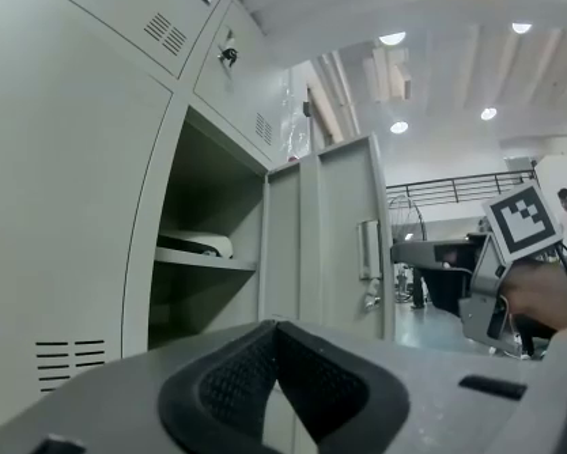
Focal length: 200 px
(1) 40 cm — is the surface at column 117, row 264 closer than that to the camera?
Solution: Yes.
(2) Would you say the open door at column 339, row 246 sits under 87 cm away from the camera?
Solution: Yes.
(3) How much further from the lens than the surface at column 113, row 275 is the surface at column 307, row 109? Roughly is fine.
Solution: 220 cm.
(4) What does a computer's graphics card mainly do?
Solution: It processes and produces the images that are shown on the screen.
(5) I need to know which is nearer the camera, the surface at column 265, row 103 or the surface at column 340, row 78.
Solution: The surface at column 265, row 103.
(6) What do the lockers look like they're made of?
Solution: They look like painted metal.
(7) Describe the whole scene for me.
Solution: Pale grey lockers with vent slots fill the left side, and one compartment is open with a white object on its shelf. Black gripper fingers reach up from the bottom edge, and on the right there is a device carrying a black and white square marker near someone's arm. Behind that is a large room with ceiling lights and a dark railing on an upper level.
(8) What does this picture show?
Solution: A gripper with black fingers is in front of a light grey locker that has one compartment standing open, inside a large bright room.
